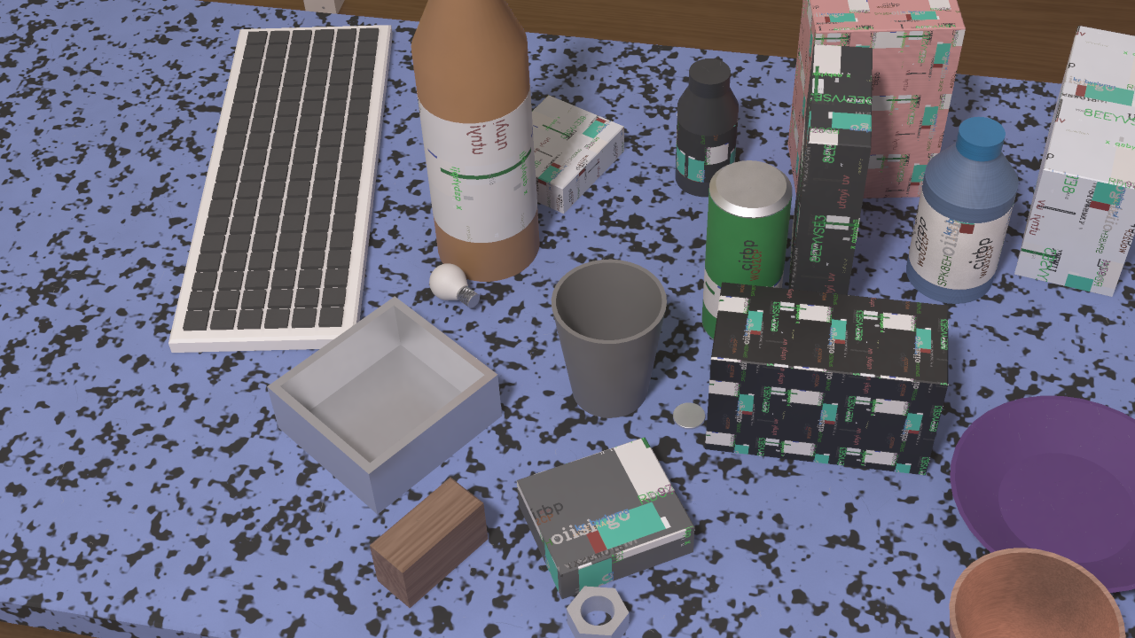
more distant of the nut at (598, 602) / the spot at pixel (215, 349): the spot at pixel (215, 349)
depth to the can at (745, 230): 94.6cm
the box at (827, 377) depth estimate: 90.4cm
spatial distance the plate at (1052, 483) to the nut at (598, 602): 30.2cm
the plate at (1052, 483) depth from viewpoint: 94.7cm
